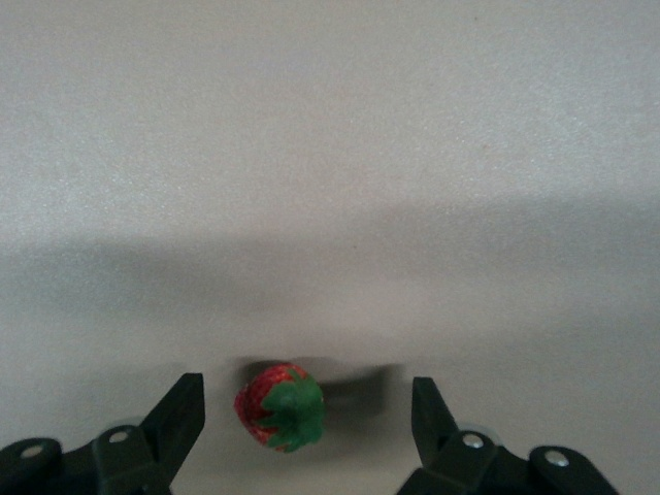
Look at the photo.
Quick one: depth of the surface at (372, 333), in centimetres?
~16.3 cm
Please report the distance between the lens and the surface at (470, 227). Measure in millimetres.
~158 mm
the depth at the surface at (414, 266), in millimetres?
~160 mm
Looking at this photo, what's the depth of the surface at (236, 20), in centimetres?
~15.0 cm
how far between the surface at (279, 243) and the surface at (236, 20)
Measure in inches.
~3.4 in
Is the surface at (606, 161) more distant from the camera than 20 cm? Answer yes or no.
no
